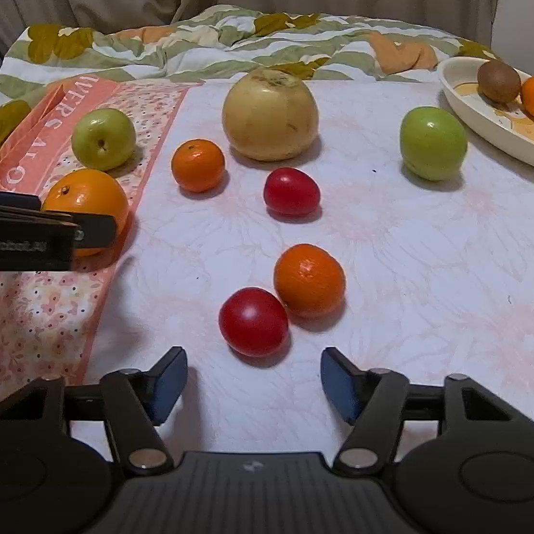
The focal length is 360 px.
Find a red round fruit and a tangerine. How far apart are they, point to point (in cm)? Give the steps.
Red round fruit: at (253, 319), depth ≈ 15.7 cm
Tangerine: at (309, 280), depth ≈ 16.0 cm
Offset in the image plane ≈ 3.0 cm
Depth offset = 16.0 - 15.7 = 0.3 cm
Distance = sqrt(offset in the image plane^2 + depth offset^2) = sqrt(3.0^2 + 0.3^2) = 3.0 cm
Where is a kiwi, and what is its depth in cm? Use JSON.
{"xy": [499, 80], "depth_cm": 26.7}
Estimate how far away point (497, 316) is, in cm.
16.5
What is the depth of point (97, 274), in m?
0.211
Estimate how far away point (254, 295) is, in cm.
16.2
